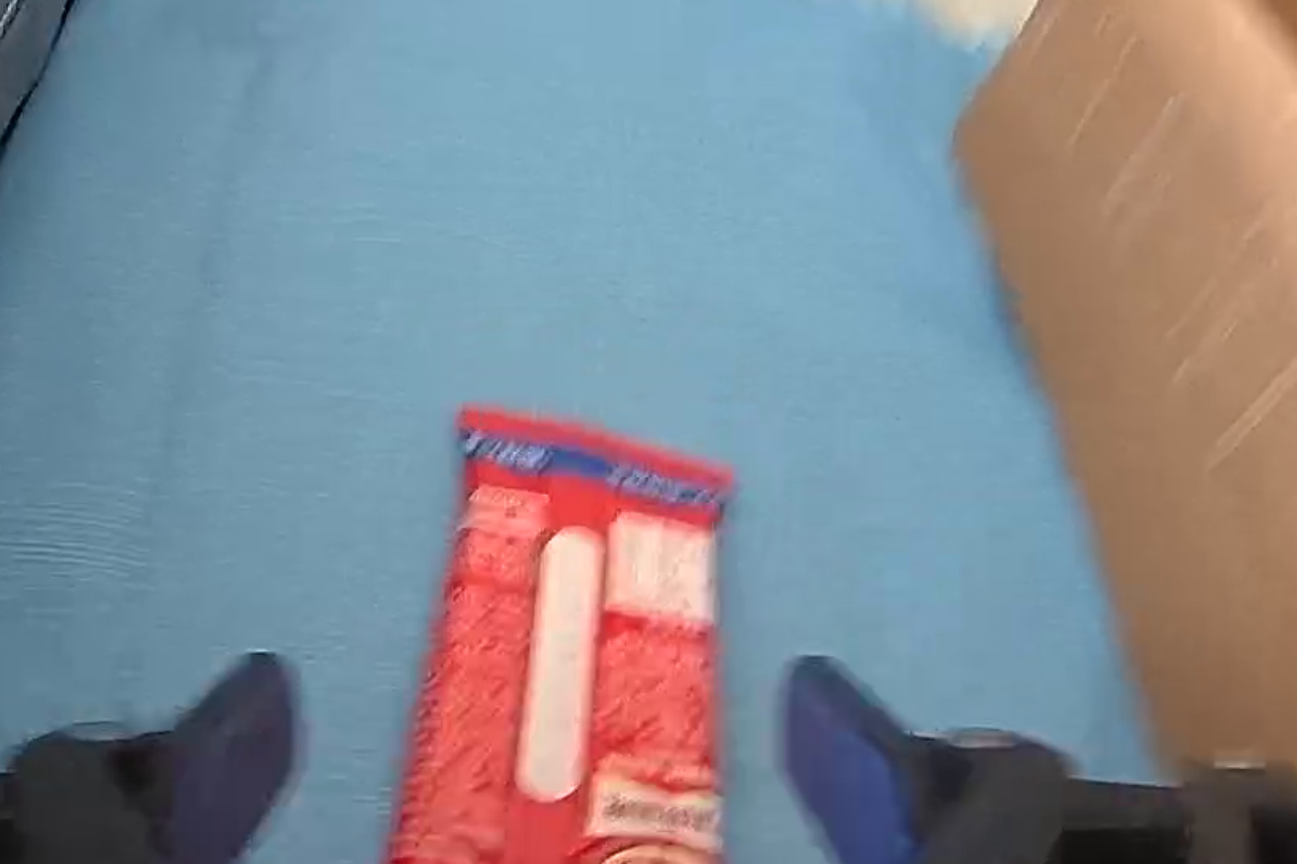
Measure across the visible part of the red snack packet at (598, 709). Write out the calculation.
Physical size ≈ 6.0 cm
Endpoints: (419, 705), (714, 712)
Size in the image = √((714 - 419)² + (712 - 705)²) = 295 px
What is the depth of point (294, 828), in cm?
20.7
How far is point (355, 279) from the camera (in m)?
0.308
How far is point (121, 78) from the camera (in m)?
0.344
